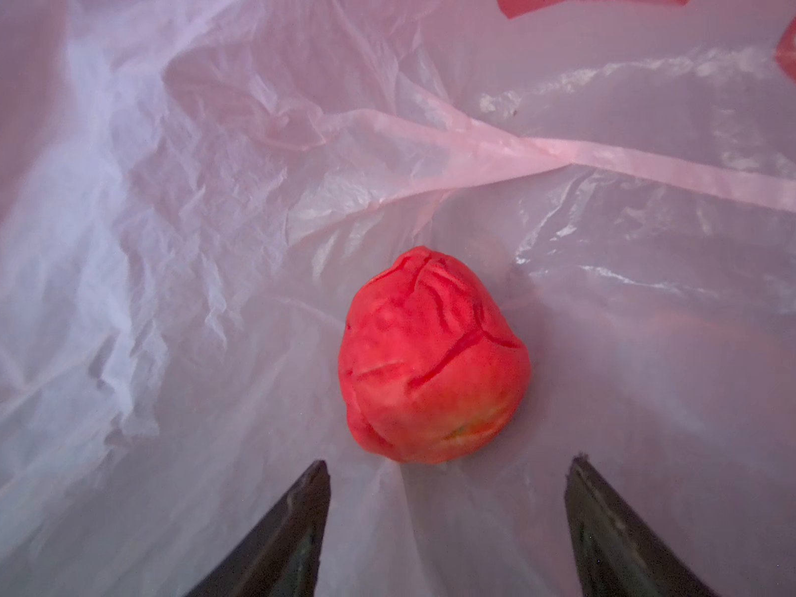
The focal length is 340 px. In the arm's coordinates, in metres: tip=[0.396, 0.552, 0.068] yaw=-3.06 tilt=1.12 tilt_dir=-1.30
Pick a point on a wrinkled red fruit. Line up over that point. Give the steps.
Wrinkled red fruit: pixel (433, 357)
Where the gripper would land: (481, 499)
Offset right in the picture ≈ -0.002 m
Offset up in the picture ≈ 0.037 m
Picture right, in the arm's axes = (cos(yaw), sin(yaw)) = (cos(-3.06), sin(-3.06)) = (-0.997, -0.082)
Picture up, in the arm's axes = (-sin(yaw), cos(yaw)) = (0.082, -0.997)
Move = offset right × picture right + offset up × picture up = -0.002 × (-0.997, -0.082) + 0.037 × (0.082, -0.997) = (0.005, -0.037) m
New position = tip + move = (0.396, 0.552) + (0.005, -0.037) = (0.401, 0.515) m
Length of the move = √(0.005² + (-0.037)²) = 0.037 m
Lined up to begin with (within 0.02 m)? 0.037 ≥ 0.02, so no
